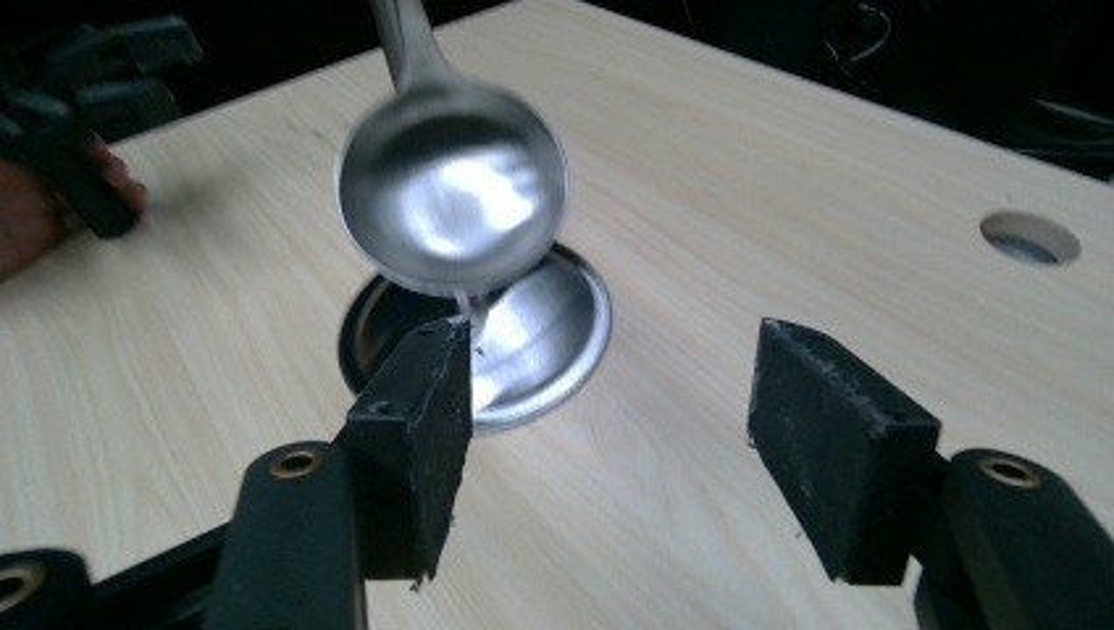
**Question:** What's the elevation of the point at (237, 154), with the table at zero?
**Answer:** Its height is 0.0 cm.

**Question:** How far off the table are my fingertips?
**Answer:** The tips are 14.4 cm up.

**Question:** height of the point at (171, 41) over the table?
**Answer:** It's 9.7 cm up.

